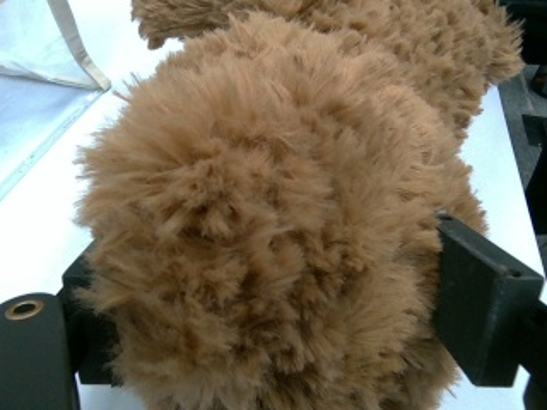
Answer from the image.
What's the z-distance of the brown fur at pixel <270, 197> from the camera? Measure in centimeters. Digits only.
6.2

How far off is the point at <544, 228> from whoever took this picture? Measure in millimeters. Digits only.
468

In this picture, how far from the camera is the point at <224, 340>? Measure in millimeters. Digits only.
60

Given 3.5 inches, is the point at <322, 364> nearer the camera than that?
Yep

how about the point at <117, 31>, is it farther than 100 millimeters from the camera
Yep

